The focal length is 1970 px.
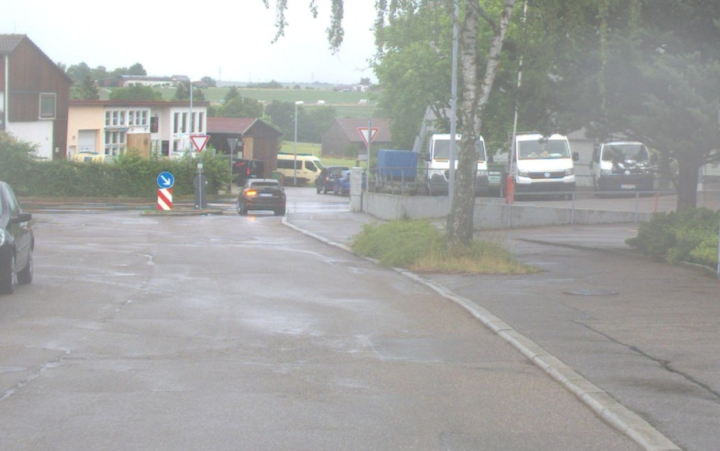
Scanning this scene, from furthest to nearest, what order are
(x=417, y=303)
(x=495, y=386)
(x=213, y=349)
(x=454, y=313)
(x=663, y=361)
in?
1. (x=417, y=303)
2. (x=454, y=313)
3. (x=213, y=349)
4. (x=663, y=361)
5. (x=495, y=386)

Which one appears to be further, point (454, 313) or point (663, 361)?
point (454, 313)

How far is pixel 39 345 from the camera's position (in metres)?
18.4

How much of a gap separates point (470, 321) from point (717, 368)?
20.9 ft

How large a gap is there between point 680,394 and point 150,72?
190ft

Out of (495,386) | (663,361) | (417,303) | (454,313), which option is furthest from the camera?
(417,303)

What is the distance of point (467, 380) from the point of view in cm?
1568

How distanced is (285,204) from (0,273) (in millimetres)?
56420

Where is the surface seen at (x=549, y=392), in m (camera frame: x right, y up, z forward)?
(1.44, -1.26, 14.94)

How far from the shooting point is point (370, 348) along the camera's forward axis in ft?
61.0

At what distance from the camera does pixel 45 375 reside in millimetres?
15617

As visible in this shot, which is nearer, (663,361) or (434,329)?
(663,361)

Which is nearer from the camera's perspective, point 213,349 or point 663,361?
point 663,361

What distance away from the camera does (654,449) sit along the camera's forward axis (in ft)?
36.2

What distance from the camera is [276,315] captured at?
22349mm

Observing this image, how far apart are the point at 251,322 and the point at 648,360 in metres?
5.86

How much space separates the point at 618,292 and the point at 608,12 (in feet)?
27.5

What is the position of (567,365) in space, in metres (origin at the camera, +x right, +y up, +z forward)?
(1.72, -1.15, 16.28)

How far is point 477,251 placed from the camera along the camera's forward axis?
107ft

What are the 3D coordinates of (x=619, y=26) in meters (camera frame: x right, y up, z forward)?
(4.55, 3.47, 34.33)

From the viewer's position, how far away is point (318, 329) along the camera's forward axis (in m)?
20.8

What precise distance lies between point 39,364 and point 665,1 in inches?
742

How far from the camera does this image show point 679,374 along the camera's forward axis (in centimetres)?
1545
